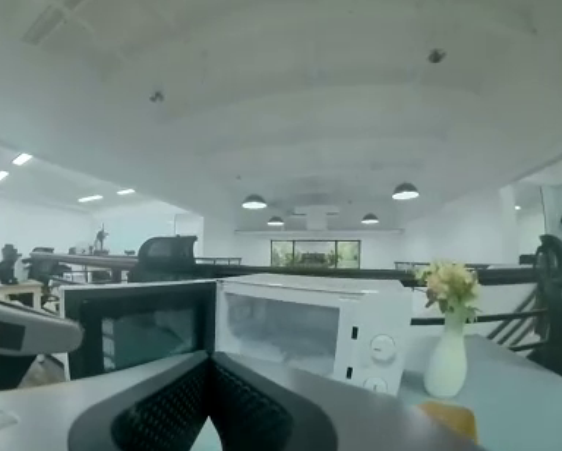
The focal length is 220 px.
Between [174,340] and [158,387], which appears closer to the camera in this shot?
[158,387]

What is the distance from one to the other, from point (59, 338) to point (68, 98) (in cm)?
340.4

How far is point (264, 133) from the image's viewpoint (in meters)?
3.743

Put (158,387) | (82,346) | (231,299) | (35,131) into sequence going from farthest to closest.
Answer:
(35,131)
(231,299)
(82,346)
(158,387)

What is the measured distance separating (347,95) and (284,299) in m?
3.442

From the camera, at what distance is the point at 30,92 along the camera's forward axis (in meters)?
1.340

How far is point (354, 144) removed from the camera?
12.928 feet

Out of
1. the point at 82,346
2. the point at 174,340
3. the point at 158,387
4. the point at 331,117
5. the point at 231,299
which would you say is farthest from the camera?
the point at 331,117

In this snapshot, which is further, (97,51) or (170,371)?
(97,51)

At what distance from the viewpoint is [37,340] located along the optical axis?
8.6cm

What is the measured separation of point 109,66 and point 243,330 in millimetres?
3278

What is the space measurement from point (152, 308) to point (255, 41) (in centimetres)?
300.2

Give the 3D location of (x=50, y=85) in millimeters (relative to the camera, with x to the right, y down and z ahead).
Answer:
(-2549, -1819, 1507)

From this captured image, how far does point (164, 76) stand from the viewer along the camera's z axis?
2357mm

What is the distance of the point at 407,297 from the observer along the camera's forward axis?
33.4 cm

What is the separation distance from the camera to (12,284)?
0.908 metres

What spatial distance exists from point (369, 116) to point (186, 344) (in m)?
3.875

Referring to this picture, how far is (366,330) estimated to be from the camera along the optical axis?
0.345 metres

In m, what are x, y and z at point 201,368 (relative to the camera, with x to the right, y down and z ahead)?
(-0.032, 0.063, 0.081)

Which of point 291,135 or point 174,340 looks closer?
point 174,340

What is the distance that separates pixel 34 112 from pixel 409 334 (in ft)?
12.075

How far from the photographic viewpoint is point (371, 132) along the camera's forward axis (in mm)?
3655

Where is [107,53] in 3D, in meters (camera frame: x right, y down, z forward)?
(-1.850, -2.142, 1.758)
